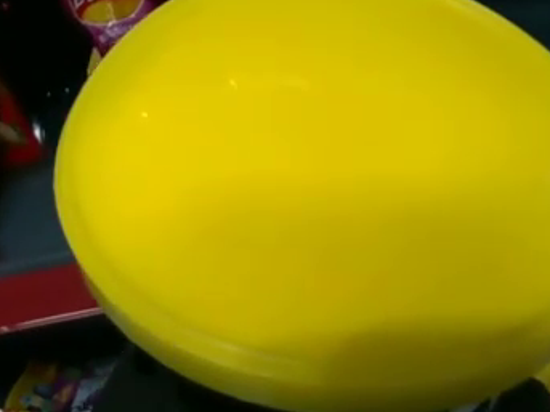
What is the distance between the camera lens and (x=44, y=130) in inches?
21.45

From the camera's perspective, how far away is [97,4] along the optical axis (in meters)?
0.485

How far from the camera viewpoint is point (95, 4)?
486 millimetres

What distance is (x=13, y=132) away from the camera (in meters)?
0.520

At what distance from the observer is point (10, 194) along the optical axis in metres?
0.468

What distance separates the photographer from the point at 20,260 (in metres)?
0.378

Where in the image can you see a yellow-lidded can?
[342, 181]

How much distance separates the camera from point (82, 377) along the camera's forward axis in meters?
0.797

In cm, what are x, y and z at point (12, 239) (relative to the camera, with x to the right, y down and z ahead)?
(-20.3, 2.7, 40.4)

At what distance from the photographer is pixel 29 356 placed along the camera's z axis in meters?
0.846
